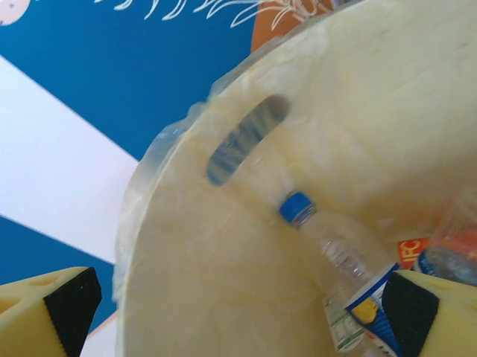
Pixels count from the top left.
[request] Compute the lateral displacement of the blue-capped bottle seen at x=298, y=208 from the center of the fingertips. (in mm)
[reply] To line the gripper up with the blue-capped bottle seen at x=298, y=208, it needs to move 46 mm to the right.
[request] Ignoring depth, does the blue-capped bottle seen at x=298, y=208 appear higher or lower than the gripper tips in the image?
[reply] The blue-capped bottle seen at x=298, y=208 is higher in the image.
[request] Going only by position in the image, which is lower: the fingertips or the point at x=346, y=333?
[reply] In the image, the point at x=346, y=333 appears lower than the fingertips.
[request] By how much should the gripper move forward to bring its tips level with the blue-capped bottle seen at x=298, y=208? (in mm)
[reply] The forward distance from the fingertips along the gripper's axis to the blue-capped bottle seen at x=298, y=208 is 130 mm.
